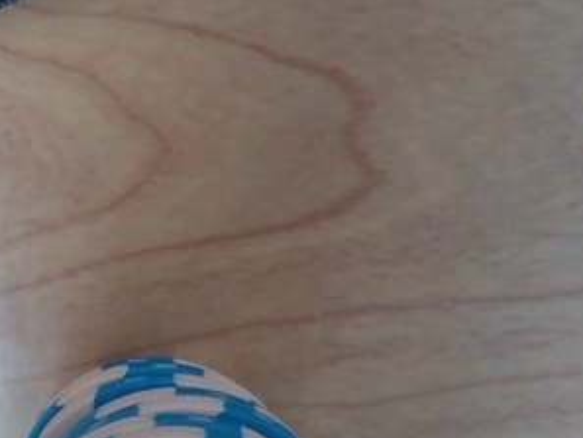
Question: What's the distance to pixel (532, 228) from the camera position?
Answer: 11.2 centimetres.

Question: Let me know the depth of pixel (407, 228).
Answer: 10.9 centimetres.

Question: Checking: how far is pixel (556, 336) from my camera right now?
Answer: 11.5 centimetres.

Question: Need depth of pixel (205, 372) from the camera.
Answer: 10.1 centimetres.

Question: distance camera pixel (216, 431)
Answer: 8.2 centimetres.

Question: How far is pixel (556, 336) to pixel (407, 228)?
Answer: 2.8 centimetres.

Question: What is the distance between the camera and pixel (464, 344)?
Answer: 11.4 centimetres.

